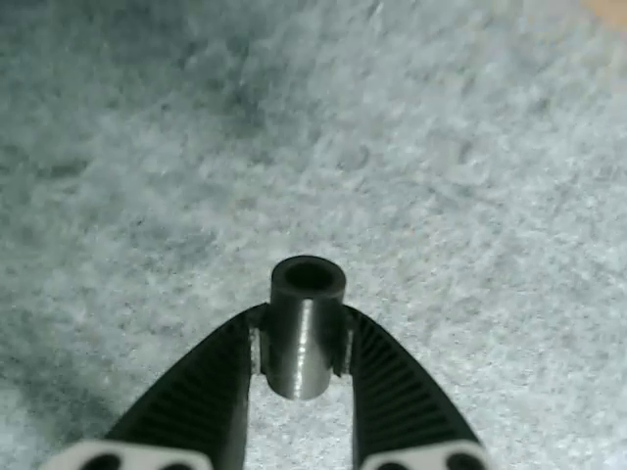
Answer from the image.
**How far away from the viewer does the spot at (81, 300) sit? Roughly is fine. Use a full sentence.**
The camera is separated from the spot at (81, 300) by 19 centimeters.

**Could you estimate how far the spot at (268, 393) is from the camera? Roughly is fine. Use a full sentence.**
The distance between the lens and the spot at (268, 393) is 21 centimeters.

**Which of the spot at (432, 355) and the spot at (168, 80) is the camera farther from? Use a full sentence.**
Checking the spot at (432, 355) against the spot at (168, 80), the farther from the camera turns out to be the spot at (432, 355).

